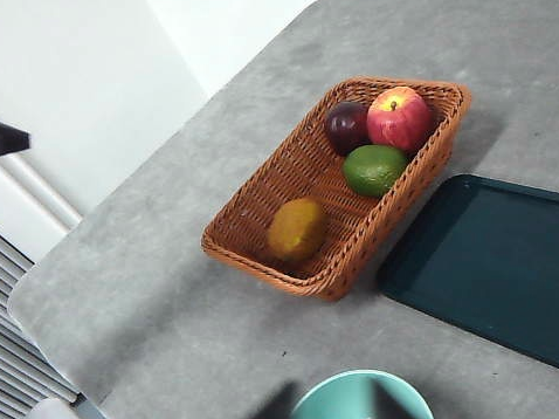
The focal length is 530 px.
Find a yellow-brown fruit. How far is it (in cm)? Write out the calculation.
Position in the image: (295, 227)
Opposite edges: (283, 261), (313, 198)
Span in pixels = sqrt((313 - 283)^2 + (261 - 198)^2) = 70 px
Real span ≈ 7.3 cm
Distance from the camera = focal length * real span / span in pixels = 530 * 7.3 / 70 = 55.3 cm
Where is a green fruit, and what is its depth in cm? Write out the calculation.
Position in the image: (372, 170)
Opposite edges: (353, 191), (388, 146)
Span in pixels = sqrt((388 - 353)^2 + (191 - 146)^2) = 57 px
Real span ≈ 5.9 cm
Distance from the camera = focal length * real span / span in pixels = 530 * 5.9 / 57 = 54.9 cm
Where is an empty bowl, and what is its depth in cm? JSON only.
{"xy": [409, 399], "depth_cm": 38.7}
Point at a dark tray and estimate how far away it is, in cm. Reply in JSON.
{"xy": [557, 276], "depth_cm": 44.4}
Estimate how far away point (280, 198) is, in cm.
62.0
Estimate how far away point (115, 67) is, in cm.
141.4
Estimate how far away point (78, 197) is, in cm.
147.8
